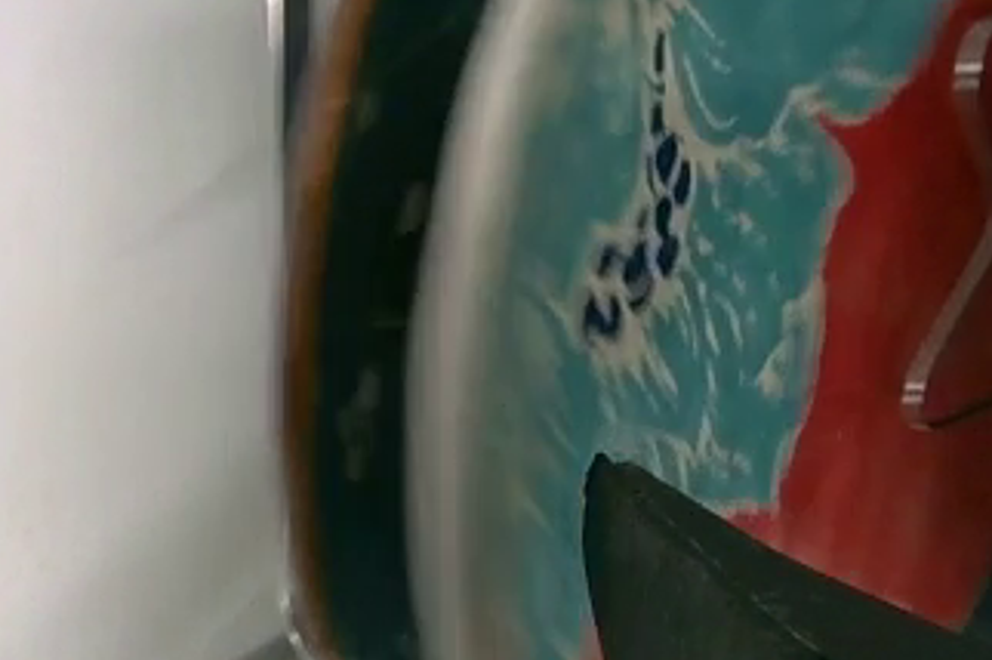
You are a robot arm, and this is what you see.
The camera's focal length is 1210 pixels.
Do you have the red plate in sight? Yep
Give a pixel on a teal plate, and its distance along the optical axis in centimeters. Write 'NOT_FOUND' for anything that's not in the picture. column 386, row 208, 14.9cm
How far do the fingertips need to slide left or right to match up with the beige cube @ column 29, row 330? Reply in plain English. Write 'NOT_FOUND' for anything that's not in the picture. NOT_FOUND
